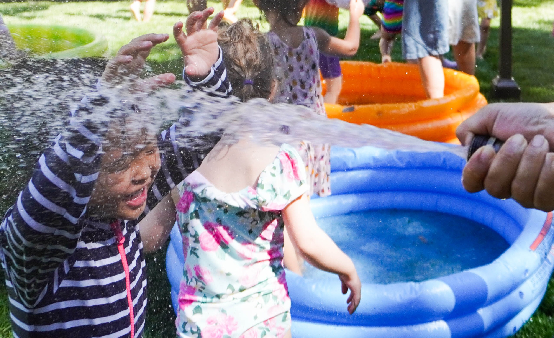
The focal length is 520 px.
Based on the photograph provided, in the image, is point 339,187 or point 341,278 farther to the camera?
point 339,187

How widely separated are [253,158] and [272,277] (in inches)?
12.5

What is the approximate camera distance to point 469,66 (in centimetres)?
412

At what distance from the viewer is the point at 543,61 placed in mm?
4945

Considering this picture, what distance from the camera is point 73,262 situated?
1152mm

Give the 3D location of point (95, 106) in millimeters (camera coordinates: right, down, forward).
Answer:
(-407, -141, 1165)

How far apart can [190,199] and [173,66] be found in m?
1.54

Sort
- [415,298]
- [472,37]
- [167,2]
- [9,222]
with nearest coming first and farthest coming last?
[9,222] < [415,298] < [472,37] < [167,2]

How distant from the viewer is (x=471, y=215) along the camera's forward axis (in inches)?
110

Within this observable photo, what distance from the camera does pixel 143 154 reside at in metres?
1.17

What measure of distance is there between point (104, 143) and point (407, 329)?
3.80 feet

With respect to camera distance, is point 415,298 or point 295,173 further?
point 415,298

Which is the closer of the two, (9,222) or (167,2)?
(9,222)

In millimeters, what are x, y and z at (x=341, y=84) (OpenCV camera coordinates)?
(499, -654, 4004)

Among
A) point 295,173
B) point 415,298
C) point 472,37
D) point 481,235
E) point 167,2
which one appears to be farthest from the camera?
point 167,2

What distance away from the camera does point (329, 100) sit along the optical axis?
3664 mm

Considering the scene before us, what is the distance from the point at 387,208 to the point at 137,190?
79.4 inches

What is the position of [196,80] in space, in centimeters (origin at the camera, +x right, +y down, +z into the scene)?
(-21, -23, 133)

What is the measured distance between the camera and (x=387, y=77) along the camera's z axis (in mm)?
4137

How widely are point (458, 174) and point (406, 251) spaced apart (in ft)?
1.96

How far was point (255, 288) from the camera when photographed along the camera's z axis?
1.30 metres

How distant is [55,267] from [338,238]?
1.73 m

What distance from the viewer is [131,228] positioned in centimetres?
125
